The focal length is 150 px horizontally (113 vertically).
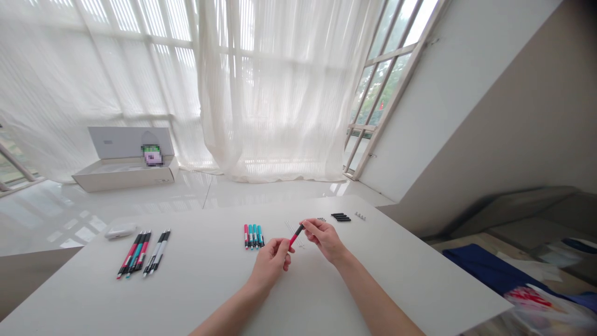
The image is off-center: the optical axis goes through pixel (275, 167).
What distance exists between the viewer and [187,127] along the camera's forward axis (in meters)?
0.854

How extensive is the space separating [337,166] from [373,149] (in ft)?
0.846

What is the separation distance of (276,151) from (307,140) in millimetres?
227

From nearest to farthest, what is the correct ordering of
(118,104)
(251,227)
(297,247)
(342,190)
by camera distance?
(297,247) < (251,227) < (118,104) < (342,190)

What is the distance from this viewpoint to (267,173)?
0.935 m

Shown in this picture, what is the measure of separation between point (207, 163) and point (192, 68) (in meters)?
0.678

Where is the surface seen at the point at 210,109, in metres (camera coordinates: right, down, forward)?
(-0.338, -0.398, 0.756)

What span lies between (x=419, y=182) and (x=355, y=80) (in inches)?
31.62

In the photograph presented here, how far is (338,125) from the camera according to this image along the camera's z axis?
96.8 centimetres

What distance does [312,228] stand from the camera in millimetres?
350

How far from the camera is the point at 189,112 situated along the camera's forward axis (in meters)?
0.816

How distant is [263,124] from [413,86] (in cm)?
71.5

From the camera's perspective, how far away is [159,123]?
2.744 feet

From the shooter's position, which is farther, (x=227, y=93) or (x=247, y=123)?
(x=247, y=123)

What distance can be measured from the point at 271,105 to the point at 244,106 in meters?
0.153

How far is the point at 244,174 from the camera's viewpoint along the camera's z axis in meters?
0.865

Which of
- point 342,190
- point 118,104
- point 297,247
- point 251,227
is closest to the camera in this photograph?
point 297,247

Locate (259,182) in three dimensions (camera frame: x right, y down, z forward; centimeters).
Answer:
(-9.8, 11.9, 88.0)

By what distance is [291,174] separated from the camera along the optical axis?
96.6cm

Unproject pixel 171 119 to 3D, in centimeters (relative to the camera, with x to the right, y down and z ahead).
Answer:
(-59.3, -36.0, 83.0)

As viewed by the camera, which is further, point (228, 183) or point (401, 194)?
point (228, 183)

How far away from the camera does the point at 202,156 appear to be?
38.36 inches

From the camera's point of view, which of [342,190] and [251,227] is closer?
[251,227]
